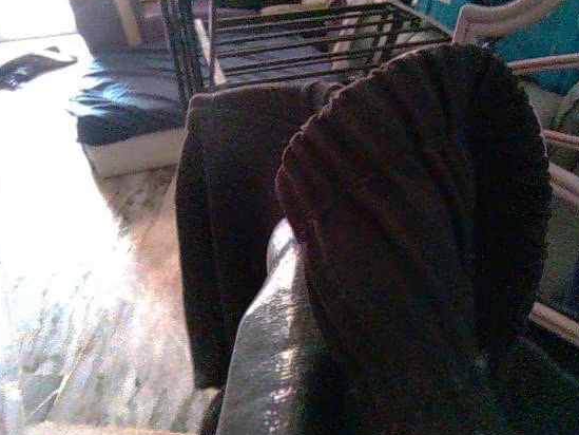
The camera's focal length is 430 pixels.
What's the depth of point (91, 306) in this frame, in cm? A rough figure will do. Say it as you would aloud. -> One hundred one centimetres
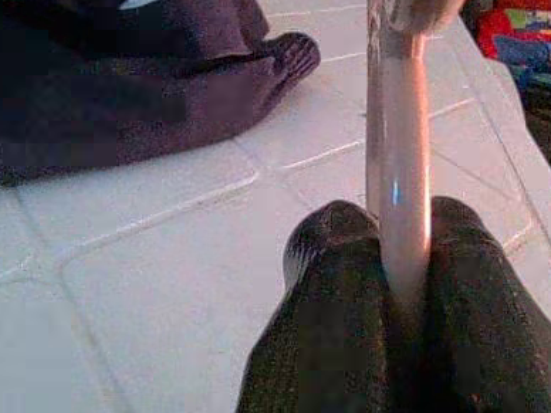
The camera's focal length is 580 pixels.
What's the depth of point (34, 63) in this frame, in cm? A rough figure will do. Say it as you would aloud. -> Twenty-nine centimetres
